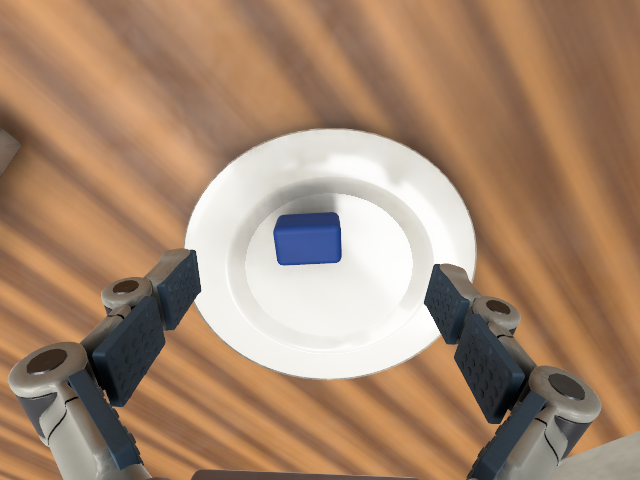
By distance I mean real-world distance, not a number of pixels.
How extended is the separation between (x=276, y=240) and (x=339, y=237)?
37mm

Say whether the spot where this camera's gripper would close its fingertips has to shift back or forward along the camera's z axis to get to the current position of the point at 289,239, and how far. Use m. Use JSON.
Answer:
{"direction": "forward", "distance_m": 0.034}

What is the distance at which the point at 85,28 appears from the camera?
16.3 cm

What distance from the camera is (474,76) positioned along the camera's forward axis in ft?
0.567

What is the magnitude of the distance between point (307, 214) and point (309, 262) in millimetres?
31

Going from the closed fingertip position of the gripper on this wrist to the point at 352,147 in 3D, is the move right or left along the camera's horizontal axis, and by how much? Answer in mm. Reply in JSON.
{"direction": "right", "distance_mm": 22}

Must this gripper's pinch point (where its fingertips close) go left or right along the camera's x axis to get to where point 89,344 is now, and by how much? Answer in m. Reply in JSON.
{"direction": "left", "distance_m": 0.062}

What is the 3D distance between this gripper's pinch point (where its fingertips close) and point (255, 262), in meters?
0.096

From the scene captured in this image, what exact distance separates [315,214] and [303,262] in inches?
1.23

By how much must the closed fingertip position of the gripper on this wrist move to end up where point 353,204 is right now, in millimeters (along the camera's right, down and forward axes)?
(25, -41, 63)

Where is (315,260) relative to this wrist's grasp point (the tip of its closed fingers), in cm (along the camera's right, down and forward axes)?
(0.0, -0.5, 4.0)

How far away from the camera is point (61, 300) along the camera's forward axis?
0.806 ft

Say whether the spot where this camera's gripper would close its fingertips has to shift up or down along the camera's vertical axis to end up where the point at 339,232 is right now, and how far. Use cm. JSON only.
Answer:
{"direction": "up", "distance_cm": 2.1}

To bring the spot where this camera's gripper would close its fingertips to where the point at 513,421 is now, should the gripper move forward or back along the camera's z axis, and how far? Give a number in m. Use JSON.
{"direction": "back", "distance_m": 0.070}

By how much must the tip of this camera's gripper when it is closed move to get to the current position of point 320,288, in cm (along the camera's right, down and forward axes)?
(0.3, 2.1, 9.4)

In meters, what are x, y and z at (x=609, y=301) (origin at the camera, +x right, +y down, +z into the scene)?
(0.237, 0.050, 0.244)

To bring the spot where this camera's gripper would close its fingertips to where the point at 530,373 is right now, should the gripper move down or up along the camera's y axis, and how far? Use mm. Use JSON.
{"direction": "down", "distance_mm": 22}

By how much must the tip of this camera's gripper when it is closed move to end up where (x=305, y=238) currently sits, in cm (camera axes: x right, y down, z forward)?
(-0.6, -1.8, 3.3)

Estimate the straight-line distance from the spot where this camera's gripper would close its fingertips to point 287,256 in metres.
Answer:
0.043

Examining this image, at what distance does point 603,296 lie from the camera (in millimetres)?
242
